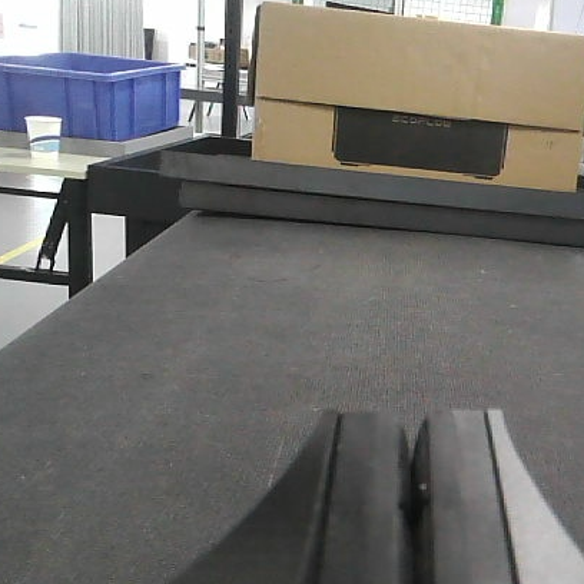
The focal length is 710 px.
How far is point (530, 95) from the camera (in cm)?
93.8
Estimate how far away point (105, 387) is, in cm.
47.7
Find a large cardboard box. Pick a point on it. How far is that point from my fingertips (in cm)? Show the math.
Where the fingertips would meet: pixel (397, 434), depth: about 12.0 cm
Large cardboard box: pixel (362, 90), depth: about 93.1 cm
Ahead = object depth - fingertip depth = 93.1 - 12.0 = 81.1 cm
Right of the fingertips: about -4.4 cm
Down from the fingertips: about -25.0 cm
Distance = sqrt(ahead^2 + right^2 + down^2) = sqrt(81.1^2 + (-4.4)^2 + (-25.0)^2) = 85.0 cm
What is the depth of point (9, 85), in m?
1.40
